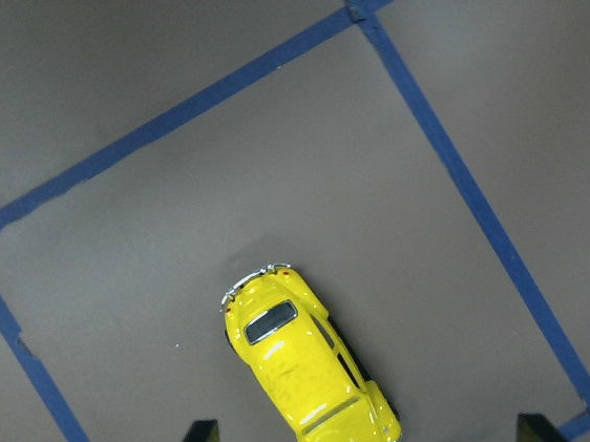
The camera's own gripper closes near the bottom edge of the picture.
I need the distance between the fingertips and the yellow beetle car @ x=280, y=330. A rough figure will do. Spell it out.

three inches

